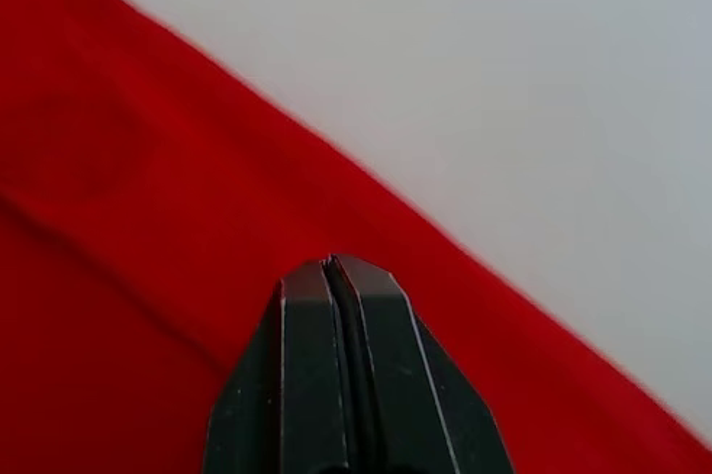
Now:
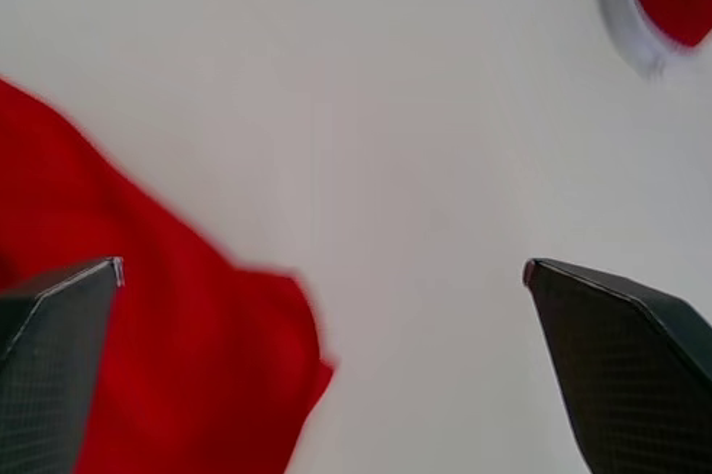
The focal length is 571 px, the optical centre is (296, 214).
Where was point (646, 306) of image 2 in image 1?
on the gripper
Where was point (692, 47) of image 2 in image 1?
out of view
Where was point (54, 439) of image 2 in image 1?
on the gripper
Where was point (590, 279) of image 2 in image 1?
on the gripper
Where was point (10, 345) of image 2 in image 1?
on the gripper
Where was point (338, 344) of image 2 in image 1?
out of view
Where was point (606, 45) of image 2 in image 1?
out of view
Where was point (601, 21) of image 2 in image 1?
out of view
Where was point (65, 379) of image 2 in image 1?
on the gripper
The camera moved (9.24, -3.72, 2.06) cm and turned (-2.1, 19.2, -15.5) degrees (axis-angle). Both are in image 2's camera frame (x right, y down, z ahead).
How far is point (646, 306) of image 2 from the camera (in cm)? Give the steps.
In image 1: it moves with the camera, so can't triangulate
Depth by eye: about 7.0 cm
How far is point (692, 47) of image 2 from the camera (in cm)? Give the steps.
In image 1: out of view, so can't triangulate
Depth by eye: about 33.4 cm
